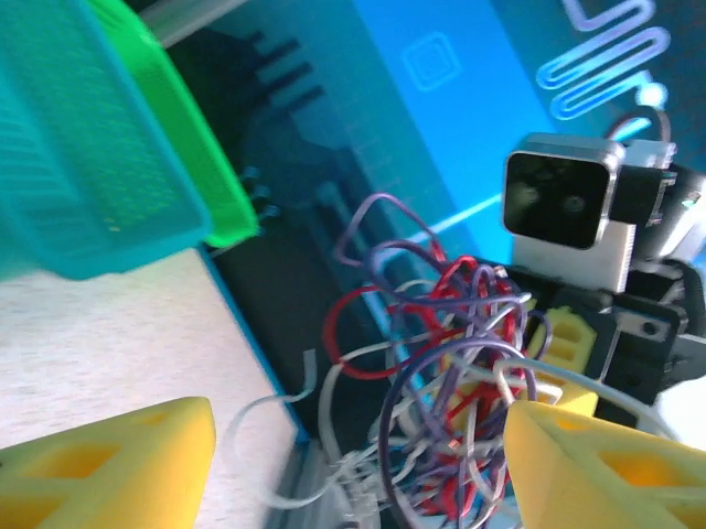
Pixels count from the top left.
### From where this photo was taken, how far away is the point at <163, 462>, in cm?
7.3 cm

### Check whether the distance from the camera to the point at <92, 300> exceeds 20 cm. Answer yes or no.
Yes

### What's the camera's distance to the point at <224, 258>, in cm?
73.6 cm

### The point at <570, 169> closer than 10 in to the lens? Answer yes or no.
Yes

